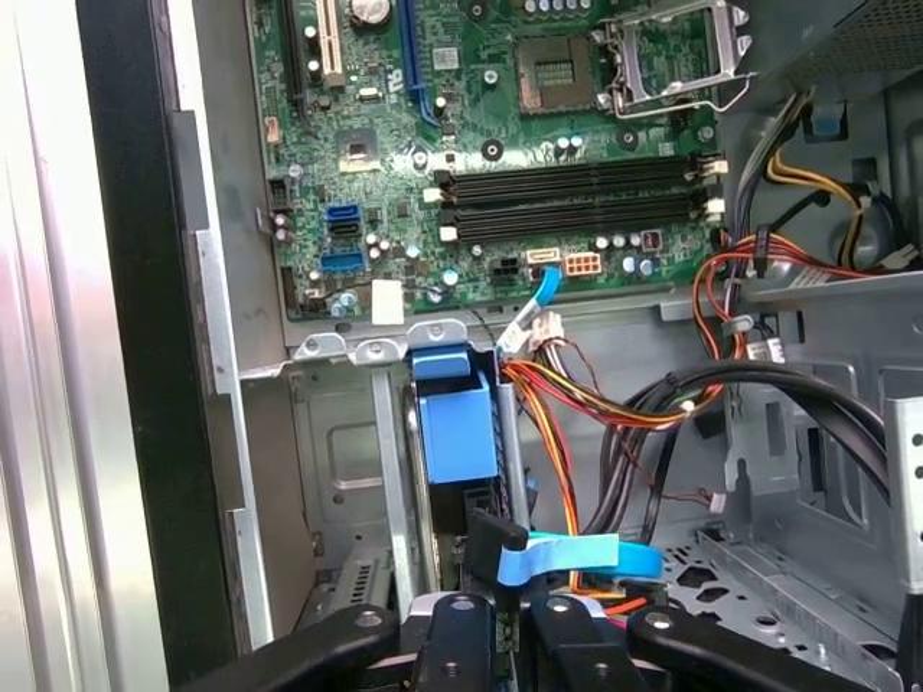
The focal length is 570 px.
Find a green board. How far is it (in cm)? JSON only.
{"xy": [466, 49], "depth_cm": 30.6}
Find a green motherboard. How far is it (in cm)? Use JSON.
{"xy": [450, 154], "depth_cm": 30.5}
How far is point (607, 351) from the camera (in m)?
0.326
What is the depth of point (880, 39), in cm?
25.3
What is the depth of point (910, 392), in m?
0.206
